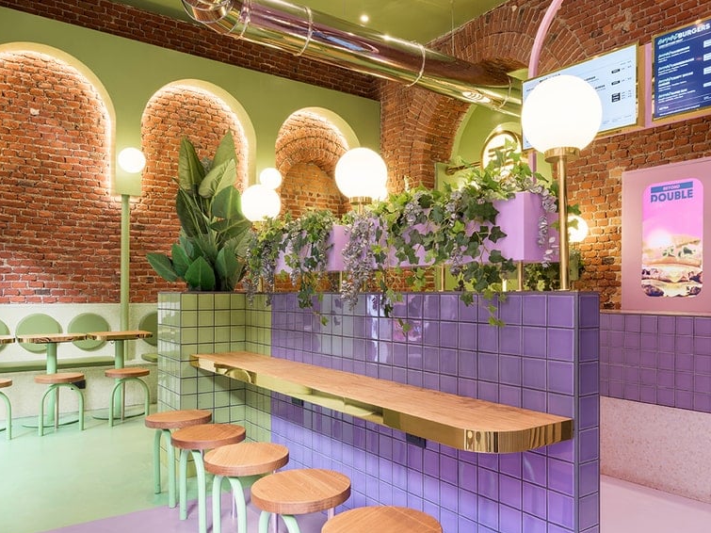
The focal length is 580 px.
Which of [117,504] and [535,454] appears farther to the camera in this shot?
[117,504]

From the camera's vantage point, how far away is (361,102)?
7.80 m

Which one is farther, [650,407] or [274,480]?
[650,407]

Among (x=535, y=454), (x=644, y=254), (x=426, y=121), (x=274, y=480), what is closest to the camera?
(x=535, y=454)

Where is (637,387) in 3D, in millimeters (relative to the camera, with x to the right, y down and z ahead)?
(1703, 731, 3390)

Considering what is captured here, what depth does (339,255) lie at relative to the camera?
273cm

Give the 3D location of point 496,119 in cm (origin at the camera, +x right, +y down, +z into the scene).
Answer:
(202, -210, 821)

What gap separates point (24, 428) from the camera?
5.01 metres

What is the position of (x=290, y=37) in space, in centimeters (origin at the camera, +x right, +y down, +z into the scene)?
(-53, -188, 483)

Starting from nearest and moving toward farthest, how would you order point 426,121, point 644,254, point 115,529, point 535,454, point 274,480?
point 535,454, point 274,480, point 115,529, point 644,254, point 426,121

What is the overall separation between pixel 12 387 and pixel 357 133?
4859mm

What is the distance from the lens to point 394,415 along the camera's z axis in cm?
183

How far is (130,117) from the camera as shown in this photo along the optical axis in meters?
6.13

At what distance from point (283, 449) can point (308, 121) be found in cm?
585

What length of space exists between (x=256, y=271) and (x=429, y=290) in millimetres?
1354

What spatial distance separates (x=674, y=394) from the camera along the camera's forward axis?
10.5 ft

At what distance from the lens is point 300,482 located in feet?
6.98

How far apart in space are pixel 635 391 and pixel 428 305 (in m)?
1.90

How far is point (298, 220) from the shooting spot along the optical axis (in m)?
3.03

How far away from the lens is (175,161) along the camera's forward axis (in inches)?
263

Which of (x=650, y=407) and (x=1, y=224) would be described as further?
(x=1, y=224)

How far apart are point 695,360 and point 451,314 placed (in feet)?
5.94

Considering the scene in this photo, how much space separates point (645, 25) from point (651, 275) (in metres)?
2.20
